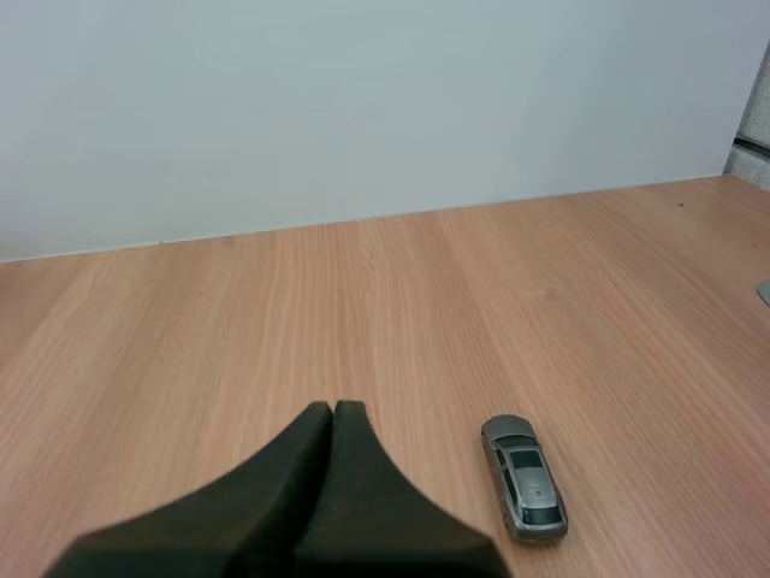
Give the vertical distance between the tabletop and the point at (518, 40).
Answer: about 155 millimetres
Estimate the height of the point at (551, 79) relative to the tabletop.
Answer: about 119 millimetres
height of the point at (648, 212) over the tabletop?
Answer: about 0 millimetres
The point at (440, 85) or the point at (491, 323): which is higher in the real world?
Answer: the point at (440, 85)
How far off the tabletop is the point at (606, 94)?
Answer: about 100 millimetres
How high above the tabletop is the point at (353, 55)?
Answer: about 156 millimetres
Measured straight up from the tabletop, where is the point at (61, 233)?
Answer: about 25 millimetres
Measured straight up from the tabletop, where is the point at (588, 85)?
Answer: about 110 millimetres
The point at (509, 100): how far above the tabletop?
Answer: about 104 millimetres
